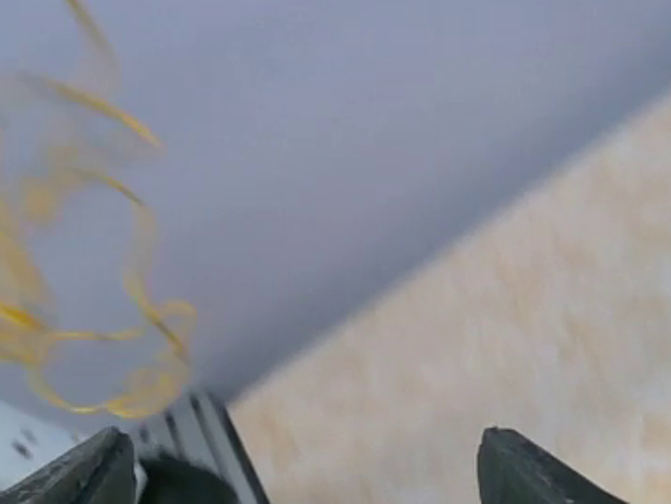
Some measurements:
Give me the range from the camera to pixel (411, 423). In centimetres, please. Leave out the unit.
61.6
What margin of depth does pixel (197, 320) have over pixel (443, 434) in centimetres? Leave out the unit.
18.3
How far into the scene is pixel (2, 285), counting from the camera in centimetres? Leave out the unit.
70.2
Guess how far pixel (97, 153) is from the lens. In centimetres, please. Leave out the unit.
69.5
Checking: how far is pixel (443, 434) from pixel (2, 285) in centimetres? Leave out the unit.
40.3
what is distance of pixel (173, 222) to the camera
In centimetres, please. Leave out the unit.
73.5
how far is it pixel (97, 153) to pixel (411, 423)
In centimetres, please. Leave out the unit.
34.9
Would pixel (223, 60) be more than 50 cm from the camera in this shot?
yes
